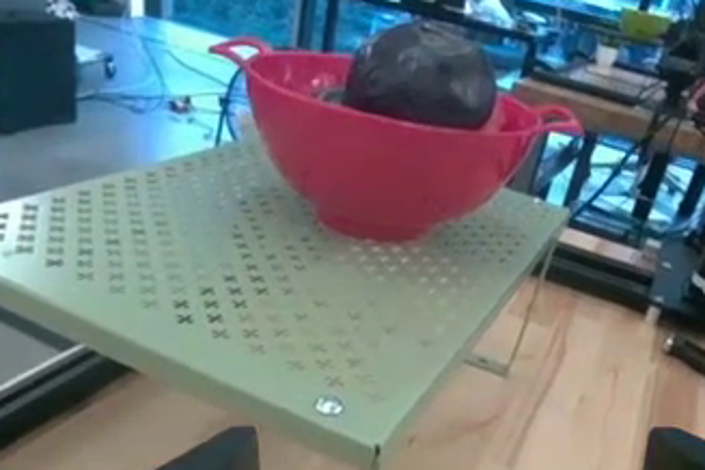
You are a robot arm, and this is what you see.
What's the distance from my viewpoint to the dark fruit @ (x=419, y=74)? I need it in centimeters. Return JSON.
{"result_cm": 28.4}

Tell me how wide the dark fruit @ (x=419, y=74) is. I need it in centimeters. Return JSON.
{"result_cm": 6.5}

